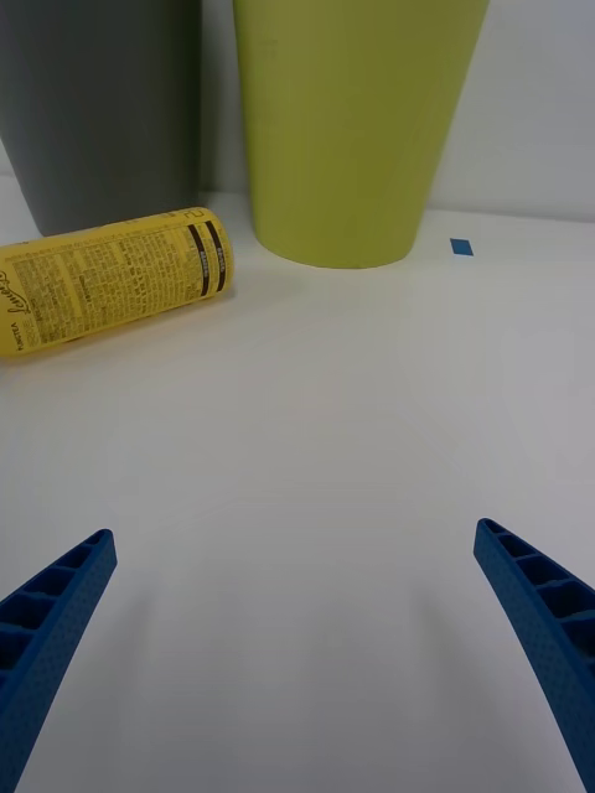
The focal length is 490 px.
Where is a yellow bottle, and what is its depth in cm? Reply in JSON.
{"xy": [113, 283], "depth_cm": 29.9}
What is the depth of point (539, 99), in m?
0.48
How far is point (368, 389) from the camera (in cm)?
30.0
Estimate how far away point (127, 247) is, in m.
0.30
